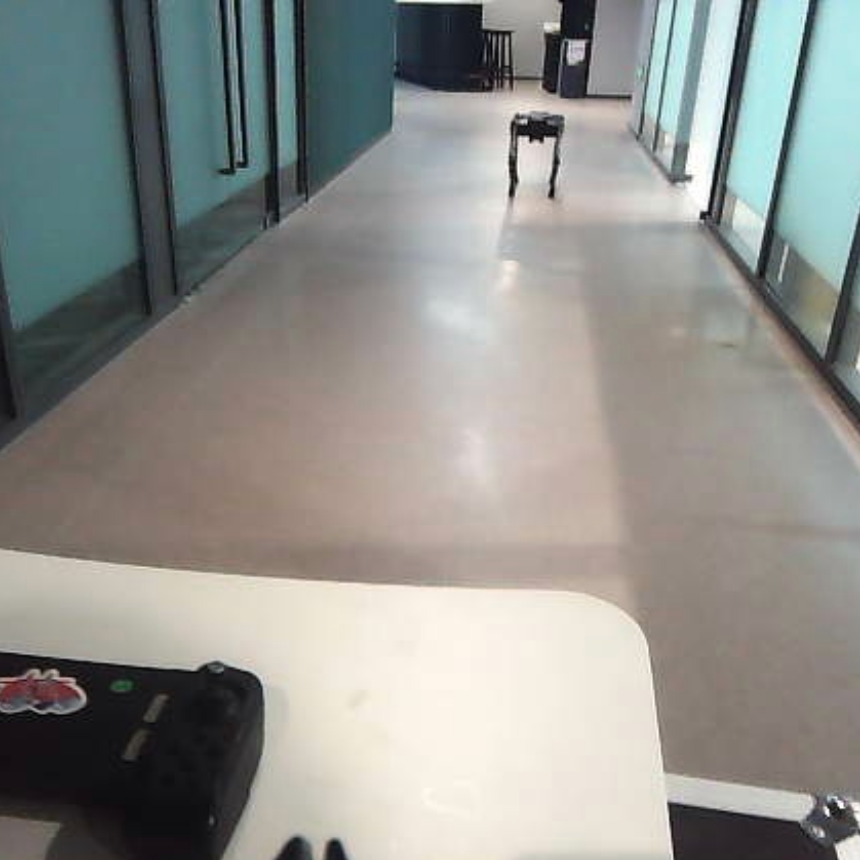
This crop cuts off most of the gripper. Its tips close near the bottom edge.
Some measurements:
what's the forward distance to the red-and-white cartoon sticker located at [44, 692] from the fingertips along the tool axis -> 0.274 m.
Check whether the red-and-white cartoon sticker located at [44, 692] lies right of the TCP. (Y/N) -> N
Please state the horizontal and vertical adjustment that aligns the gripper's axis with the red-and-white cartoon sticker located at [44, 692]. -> Left: 0.171 m / down: 0.243 m.
